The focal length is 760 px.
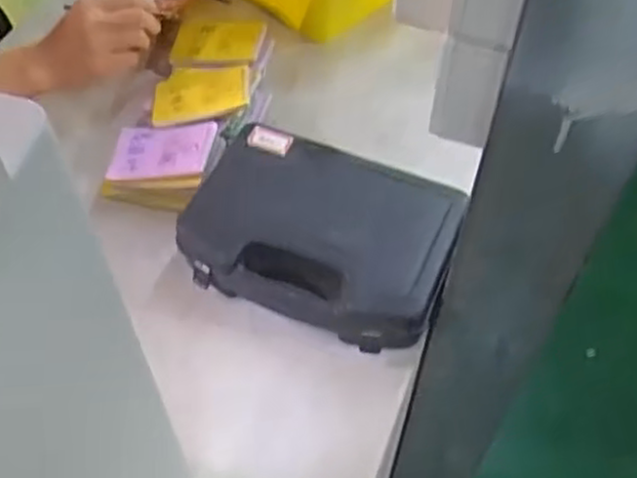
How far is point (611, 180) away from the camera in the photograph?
497mm

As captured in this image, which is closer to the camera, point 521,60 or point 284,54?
point 521,60

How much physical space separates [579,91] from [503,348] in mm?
299

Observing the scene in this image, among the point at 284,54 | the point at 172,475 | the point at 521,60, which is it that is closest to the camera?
the point at 521,60

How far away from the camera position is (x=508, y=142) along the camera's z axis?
1.692ft

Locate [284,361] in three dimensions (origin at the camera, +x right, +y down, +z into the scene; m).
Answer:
(-0.030, 0.109, 0.679)

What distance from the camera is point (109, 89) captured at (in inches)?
35.69

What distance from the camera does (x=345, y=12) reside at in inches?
37.53

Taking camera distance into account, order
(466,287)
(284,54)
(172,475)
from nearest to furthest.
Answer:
(172,475)
(466,287)
(284,54)

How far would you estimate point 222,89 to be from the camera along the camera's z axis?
844 mm

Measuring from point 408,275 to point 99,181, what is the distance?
35.0 cm

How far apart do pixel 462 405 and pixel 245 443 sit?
263 millimetres

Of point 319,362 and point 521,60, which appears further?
point 319,362

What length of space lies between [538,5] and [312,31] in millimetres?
561

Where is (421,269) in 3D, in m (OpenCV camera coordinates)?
(0.093, 0.028, 0.686)

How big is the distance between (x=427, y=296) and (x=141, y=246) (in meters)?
0.29

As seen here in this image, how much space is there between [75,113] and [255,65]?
21.7cm

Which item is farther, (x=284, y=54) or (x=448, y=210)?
(x=284, y=54)

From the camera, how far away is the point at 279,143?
778mm

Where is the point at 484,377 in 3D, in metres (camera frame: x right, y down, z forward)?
(0.160, 0.133, 0.737)

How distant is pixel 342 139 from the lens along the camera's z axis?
876mm

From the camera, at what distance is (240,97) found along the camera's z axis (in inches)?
32.51

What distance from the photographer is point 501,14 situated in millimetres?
447
